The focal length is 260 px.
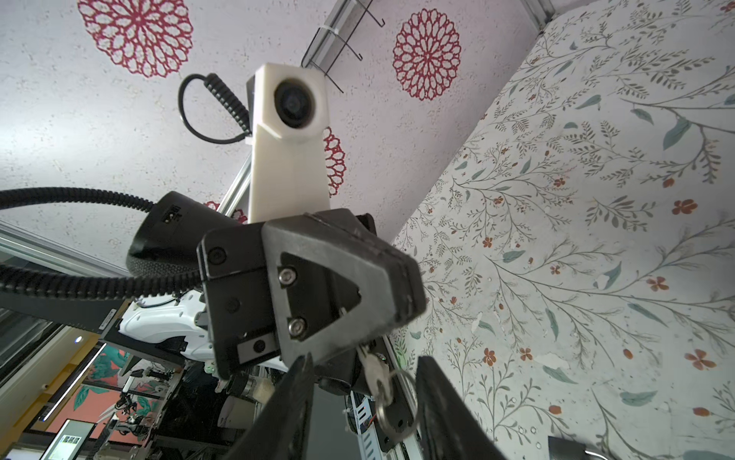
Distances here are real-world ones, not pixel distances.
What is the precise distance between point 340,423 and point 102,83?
74.0cm

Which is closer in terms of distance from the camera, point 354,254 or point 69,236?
point 354,254

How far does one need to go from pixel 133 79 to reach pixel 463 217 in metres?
0.663

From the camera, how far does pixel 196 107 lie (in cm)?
51.6

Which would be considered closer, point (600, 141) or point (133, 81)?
point (600, 141)

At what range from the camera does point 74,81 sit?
17.91 inches

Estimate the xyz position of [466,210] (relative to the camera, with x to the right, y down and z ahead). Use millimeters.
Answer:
(196, -24, 496)

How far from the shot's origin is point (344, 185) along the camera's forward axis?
655 millimetres

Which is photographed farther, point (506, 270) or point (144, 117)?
point (144, 117)

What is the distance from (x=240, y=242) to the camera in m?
0.121

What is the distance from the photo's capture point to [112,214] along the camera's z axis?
0.548 meters

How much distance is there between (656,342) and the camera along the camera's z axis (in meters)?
0.228

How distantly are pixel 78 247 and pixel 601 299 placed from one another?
91.5cm

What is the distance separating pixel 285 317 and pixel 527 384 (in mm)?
308

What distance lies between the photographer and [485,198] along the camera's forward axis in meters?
0.472

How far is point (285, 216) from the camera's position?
0.139 m

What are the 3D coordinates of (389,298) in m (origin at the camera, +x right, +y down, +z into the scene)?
(0.007, 0.019, 0.070)

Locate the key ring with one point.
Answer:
[382,414]
